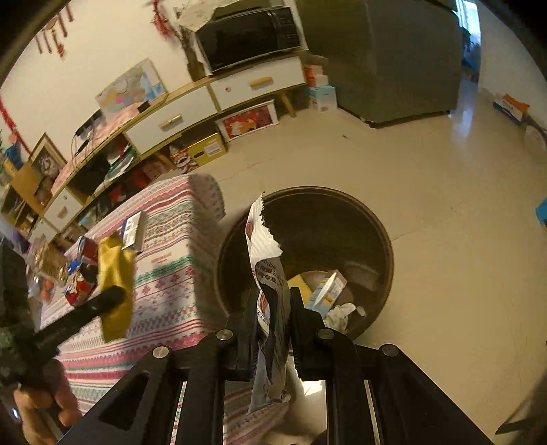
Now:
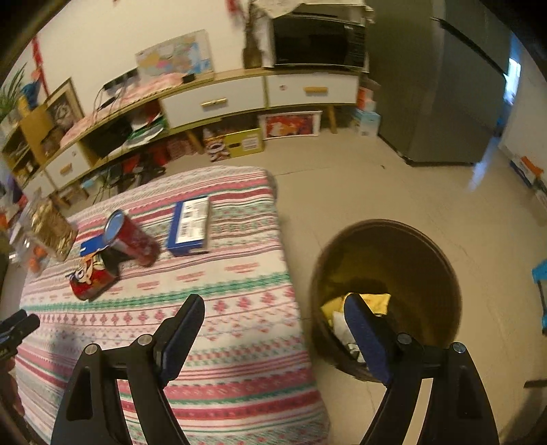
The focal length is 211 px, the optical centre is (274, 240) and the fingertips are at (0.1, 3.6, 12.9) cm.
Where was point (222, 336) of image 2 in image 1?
[146, 311]
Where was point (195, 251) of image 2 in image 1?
[133, 253]
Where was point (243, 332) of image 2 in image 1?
[157, 306]
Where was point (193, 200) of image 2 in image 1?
[133, 216]
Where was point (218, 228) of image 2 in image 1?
[149, 232]
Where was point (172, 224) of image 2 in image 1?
[120, 237]
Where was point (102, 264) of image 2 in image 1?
[81, 277]
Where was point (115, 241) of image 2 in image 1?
[82, 258]
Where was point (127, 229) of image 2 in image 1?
[89, 248]
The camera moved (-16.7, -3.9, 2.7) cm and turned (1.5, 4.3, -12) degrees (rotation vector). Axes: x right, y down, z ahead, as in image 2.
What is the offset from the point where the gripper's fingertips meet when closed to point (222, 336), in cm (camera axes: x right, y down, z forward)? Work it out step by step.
Match in image 1: (146, 311)
Lens distortion: too large to triangulate
Estimated depth ~ 21.0 cm
Right of the camera ~ -5.8 cm
Down from the camera ~ 10.5 cm
From the fingertips = (right, down, depth) - fingertips = (-5.8, 10.5, 21.0) - (0.1, 3.6, 12.9) = (-5.9, 6.9, 8.1) cm
If I closed now, would that point be between the fingertips? no
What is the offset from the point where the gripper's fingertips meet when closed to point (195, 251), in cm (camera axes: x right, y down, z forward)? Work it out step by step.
Match in image 1: (133, 253)
Lens distortion: too large to triangulate
Estimated depth ~ 26.4 cm
Right of the camera ~ -10.5 cm
Down from the camera ~ 1.4 cm
From the fingertips = (right, down, depth) - fingertips = (-10.5, 1.4, 26.4) - (0.1, 3.6, 12.9) = (-10.6, -2.2, 13.5) cm
If I closed now, would that point be between the fingertips? no
